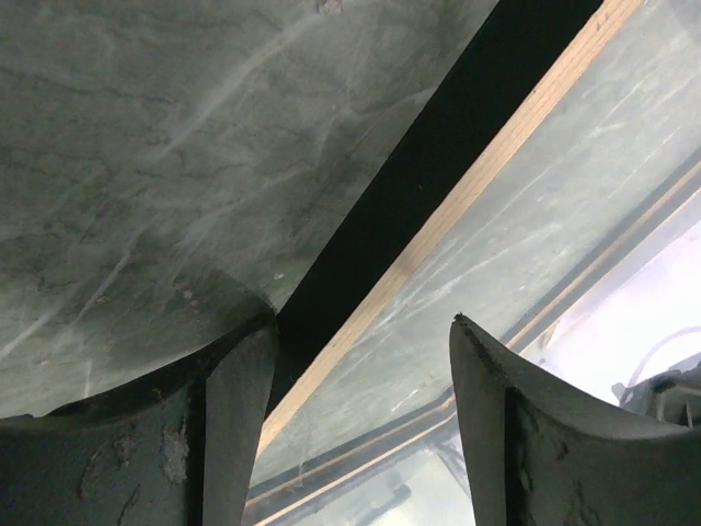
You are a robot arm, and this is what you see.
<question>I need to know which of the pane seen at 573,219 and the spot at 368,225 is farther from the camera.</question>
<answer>pane seen at 573,219</answer>
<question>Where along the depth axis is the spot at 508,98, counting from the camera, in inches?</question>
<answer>4.2</answer>
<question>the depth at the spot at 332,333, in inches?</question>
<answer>5.5</answer>
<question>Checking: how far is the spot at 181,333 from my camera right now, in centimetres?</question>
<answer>13.1</answer>
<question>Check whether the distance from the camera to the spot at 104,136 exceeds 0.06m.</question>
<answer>Yes.</answer>
